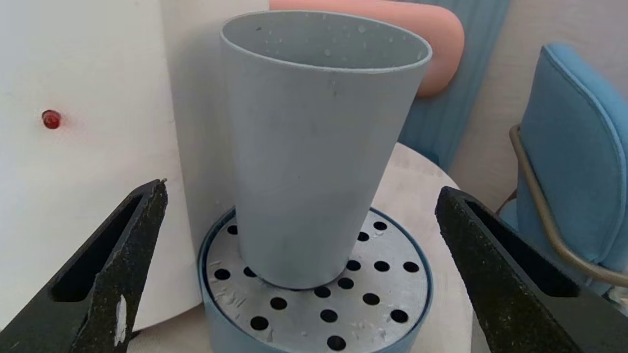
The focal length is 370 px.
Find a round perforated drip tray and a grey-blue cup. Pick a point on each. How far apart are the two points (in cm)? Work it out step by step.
Round perforated drip tray: pixel (342, 319), depth ≈ 16.5 cm
Grey-blue cup: pixel (294, 71), depth ≈ 10.7 cm
Offset across the image ≈ 9.4 cm
Depth offset = 16.5 - 10.7 = 5.8 cm
Distance = √(offset across the image² + depth offset²) = √(9.4² + 5.8²) = 11.0 cm
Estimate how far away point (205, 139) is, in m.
0.17
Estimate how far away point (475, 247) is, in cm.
9.5
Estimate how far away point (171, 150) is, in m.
0.15
